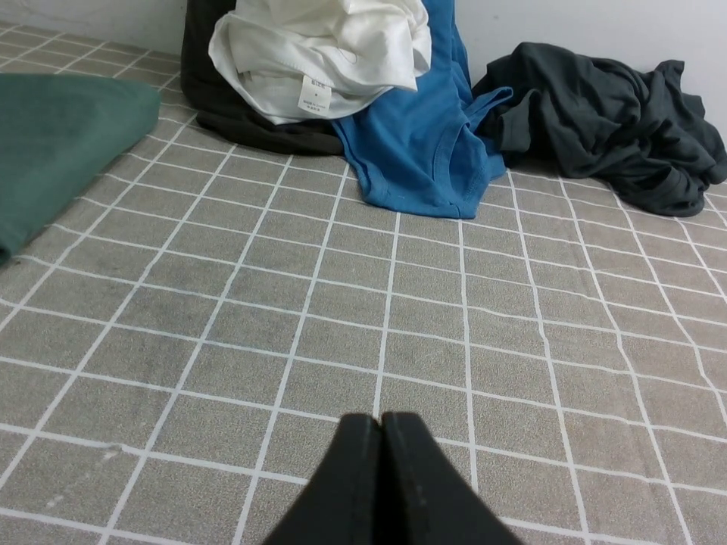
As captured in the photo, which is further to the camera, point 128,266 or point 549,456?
point 128,266

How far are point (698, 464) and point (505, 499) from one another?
11.2 cm

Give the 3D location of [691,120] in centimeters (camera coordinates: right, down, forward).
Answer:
(30.8, -14.3, 65.5)

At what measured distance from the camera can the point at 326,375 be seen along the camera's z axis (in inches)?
14.19

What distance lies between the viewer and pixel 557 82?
60.9cm

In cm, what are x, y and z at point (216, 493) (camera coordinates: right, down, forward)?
(-6.2, 9.3, 28.8)

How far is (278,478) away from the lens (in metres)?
0.30

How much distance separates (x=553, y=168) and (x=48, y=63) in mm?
491

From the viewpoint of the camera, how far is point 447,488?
88 mm

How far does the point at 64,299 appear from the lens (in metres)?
0.38

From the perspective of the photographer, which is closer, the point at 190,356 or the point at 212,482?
the point at 212,482

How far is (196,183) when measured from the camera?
1.710 feet

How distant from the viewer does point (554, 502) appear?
31.4cm

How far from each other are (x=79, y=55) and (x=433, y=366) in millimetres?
525

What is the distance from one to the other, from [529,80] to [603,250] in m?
0.18

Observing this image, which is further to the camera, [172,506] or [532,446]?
[532,446]

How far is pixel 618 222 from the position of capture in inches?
22.68

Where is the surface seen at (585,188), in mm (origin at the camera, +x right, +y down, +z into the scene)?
(200, -76, 626)

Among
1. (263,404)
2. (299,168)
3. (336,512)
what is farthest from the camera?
(299,168)

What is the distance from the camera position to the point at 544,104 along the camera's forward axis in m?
0.60

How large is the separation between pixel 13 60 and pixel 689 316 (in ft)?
2.05

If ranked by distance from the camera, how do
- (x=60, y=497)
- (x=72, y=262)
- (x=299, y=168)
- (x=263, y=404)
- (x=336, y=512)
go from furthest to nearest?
(x=299, y=168)
(x=72, y=262)
(x=263, y=404)
(x=60, y=497)
(x=336, y=512)

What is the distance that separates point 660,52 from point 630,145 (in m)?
0.14
